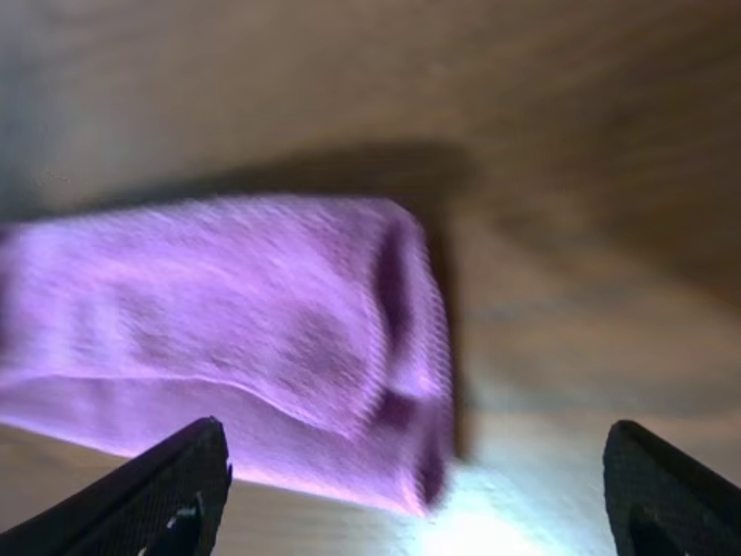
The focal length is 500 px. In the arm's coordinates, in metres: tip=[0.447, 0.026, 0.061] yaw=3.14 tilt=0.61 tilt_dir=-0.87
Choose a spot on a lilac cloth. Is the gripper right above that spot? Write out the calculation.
Lilac cloth: at (241, 309)
Going straight down, the gripper lands at: (503, 391)
Error right in the picture ≈ -0.095 m
Error up in the picture ≈ 0.024 m
Picture right, in the arm's axes = (cos(yaw), sin(yaw)) = (cos(3.14), sin(3.14)) = (-1.000, 0.002)
Picture up, in the arm's axes = (-sin(yaw), cos(yaw)) = (-0.002, -1.000)
Move = error right * picture right + error up * picture up = -0.095 * (-1.000, 0.002) + 0.024 * (-0.002, -1.000) = (0.095, -0.024) m
Goal = tip + move = (0.447, 0.026) + (0.095, -0.024) = (0.542, 0.002) m
Length of the move = sqrt(0.095^2 + (-0.024)^2) = 0.098 m
Lined up (within 0.02 m)? 0.098 >= 0.02, so no
